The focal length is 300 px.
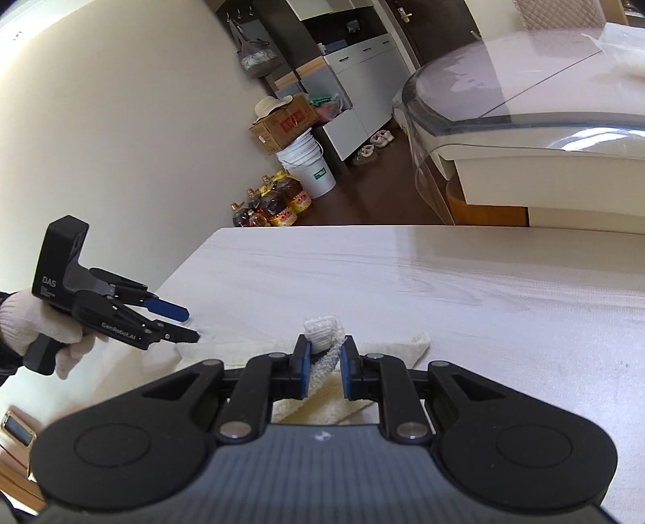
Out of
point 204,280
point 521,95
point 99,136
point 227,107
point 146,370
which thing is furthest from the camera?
point 227,107

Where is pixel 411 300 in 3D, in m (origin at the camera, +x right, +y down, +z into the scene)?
(0.057, 0.020, 0.185)

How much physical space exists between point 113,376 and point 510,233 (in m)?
0.486

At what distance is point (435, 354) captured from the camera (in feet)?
0.485

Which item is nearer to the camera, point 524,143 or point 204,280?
point 524,143

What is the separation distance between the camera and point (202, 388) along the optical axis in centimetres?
6.9

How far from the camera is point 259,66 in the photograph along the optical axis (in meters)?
1.795

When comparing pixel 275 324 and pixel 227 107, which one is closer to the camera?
pixel 275 324

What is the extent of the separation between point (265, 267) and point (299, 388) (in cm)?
24.4

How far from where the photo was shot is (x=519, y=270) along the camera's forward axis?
15.3 centimetres

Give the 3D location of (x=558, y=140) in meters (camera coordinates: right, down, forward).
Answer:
(0.121, -0.066, 0.108)

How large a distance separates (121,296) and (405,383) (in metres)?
0.334

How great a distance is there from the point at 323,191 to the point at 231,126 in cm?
81.2

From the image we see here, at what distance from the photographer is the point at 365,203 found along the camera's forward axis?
1.733 meters

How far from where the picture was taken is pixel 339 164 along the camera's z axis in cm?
213.3

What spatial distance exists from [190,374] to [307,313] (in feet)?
0.501

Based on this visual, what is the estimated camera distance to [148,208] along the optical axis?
62.53 inches

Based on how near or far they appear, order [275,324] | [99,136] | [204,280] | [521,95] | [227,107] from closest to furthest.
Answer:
1. [521,95]
2. [275,324]
3. [204,280]
4. [99,136]
5. [227,107]

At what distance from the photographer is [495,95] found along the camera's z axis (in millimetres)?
133

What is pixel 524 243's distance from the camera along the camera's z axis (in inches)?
6.47

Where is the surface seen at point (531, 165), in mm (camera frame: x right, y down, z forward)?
(120, -60, 134)

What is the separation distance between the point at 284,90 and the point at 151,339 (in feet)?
7.910
